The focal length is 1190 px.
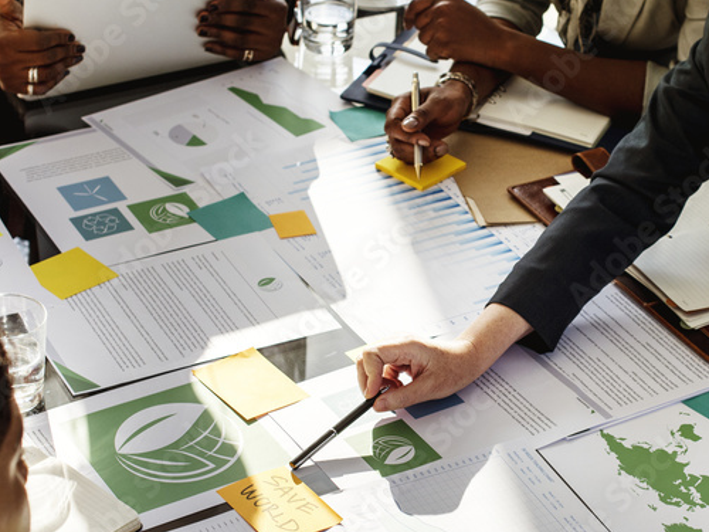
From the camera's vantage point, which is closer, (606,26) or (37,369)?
(37,369)

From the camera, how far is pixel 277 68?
2.30 meters

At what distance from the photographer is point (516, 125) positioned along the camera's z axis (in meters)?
2.12

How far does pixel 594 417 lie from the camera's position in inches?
58.9

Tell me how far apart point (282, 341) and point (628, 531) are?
1.79 feet

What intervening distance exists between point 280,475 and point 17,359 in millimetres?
363

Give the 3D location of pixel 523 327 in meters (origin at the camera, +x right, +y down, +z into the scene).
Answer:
(0.23, 0.08, 1.61)

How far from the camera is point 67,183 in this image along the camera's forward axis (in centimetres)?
196

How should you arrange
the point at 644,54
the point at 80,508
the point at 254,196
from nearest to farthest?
1. the point at 80,508
2. the point at 254,196
3. the point at 644,54

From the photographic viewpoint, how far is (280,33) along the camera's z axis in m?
2.28

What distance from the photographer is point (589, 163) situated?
6.63ft

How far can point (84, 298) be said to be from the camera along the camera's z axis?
67.2 inches

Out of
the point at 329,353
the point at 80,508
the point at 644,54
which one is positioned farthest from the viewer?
the point at 644,54

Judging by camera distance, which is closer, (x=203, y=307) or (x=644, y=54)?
(x=203, y=307)

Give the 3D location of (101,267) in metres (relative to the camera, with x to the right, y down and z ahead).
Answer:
(-0.36, 0.00, 1.77)

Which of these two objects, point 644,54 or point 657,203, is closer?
point 657,203

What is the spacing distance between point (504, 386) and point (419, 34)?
3.06ft

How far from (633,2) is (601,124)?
0.33 meters

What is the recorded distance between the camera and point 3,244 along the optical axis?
1.81 m

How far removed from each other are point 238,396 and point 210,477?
143 millimetres

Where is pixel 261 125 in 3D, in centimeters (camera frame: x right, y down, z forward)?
(-16, -25, 214)

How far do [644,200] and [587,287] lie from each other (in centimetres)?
20

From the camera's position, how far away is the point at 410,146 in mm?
2001
